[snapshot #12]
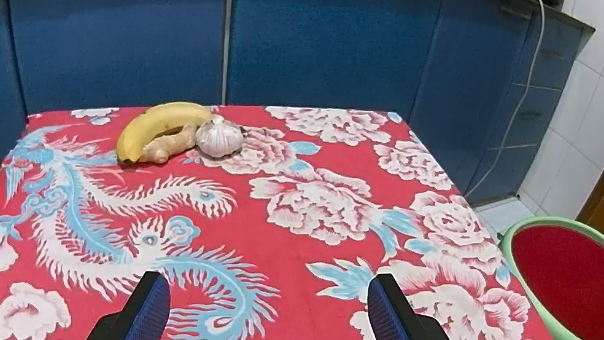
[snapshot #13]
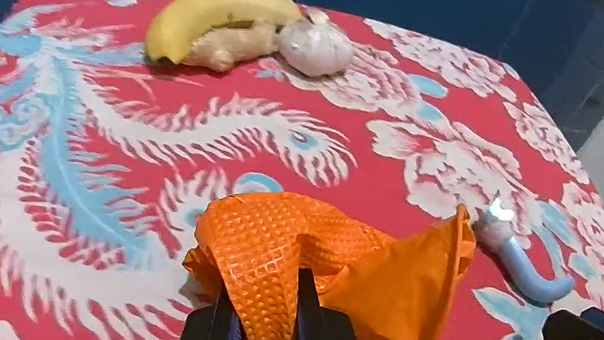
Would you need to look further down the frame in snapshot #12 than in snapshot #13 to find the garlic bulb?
yes
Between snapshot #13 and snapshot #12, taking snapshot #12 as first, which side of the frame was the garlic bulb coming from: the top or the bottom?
the bottom
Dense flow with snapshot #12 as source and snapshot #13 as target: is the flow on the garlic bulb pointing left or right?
right
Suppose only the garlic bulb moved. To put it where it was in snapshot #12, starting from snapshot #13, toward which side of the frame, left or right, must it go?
left
